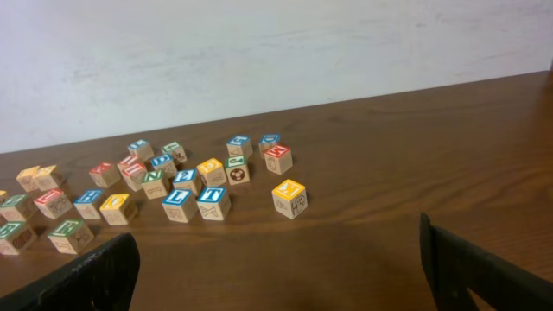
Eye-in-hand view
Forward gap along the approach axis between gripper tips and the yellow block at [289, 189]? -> 213 millimeters
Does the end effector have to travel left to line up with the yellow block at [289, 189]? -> No
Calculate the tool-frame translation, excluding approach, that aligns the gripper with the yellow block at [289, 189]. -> Right: 16 millimeters; down: 104 millimeters
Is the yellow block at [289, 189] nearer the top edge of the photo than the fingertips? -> Yes
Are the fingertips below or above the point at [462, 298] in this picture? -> Above
